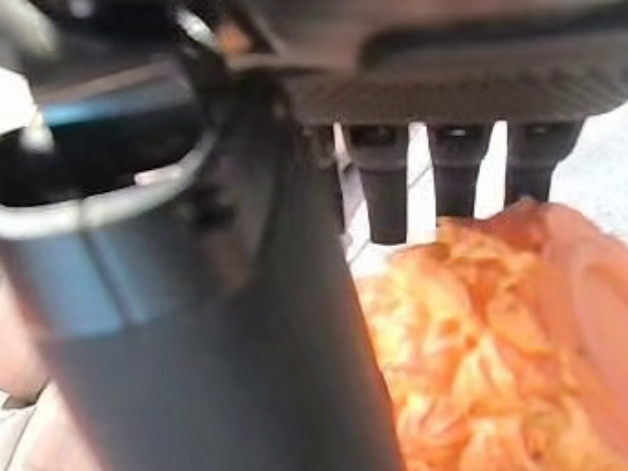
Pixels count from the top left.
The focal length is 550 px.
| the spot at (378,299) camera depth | 11cm |
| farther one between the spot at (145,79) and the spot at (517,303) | the spot at (517,303) |
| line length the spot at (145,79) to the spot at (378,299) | 7cm |
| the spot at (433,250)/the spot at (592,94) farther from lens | the spot at (433,250) |
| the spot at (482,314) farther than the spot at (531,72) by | 4cm |
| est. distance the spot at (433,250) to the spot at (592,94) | 5cm |
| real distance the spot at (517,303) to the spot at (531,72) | 5cm |
